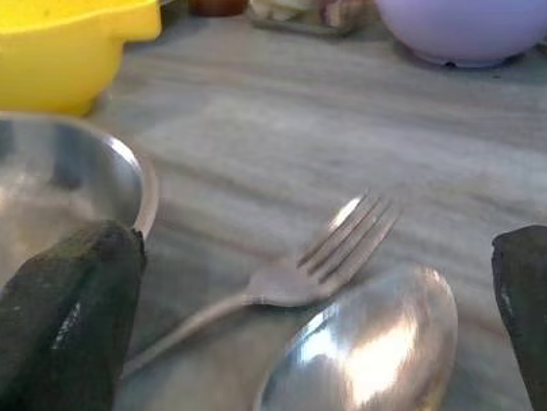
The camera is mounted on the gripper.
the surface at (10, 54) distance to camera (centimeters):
23
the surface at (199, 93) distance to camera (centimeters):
33
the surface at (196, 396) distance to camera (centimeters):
14
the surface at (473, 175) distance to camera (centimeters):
24
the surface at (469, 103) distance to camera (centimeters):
32
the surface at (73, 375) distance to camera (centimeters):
7
